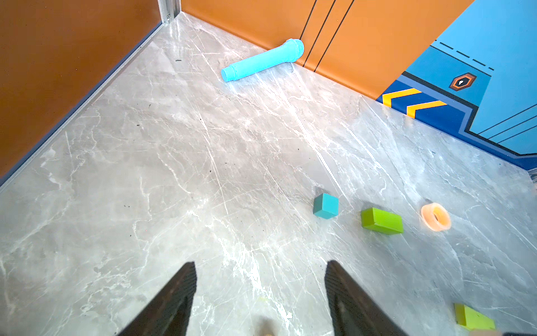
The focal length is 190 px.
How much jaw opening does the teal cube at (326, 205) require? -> 0.041 meters
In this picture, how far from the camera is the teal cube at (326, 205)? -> 0.312 meters
